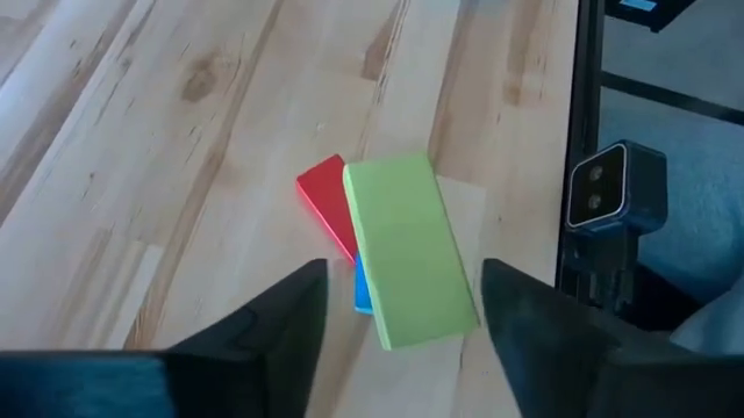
Getting the fingertips onto the green block at (406, 251) requires moving 0.000 m to the left, 0.004 m up and 0.010 m forward.
